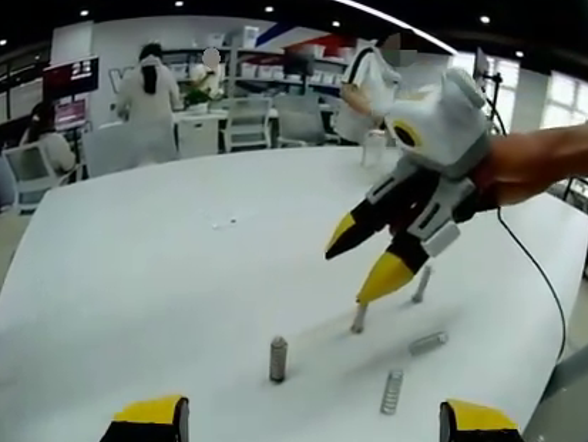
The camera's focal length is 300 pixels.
depth from camera for pixel x=308, y=133
In cm, please.

approximately 239.6cm

Please report the distance between the lens and pixel x=343, y=352. In cm, please.

approximately 30.5cm

Looking at this photo, would you say pixel x=69, y=284 is nearer to the camera than pixel x=326, y=89? Return a boolean.

true

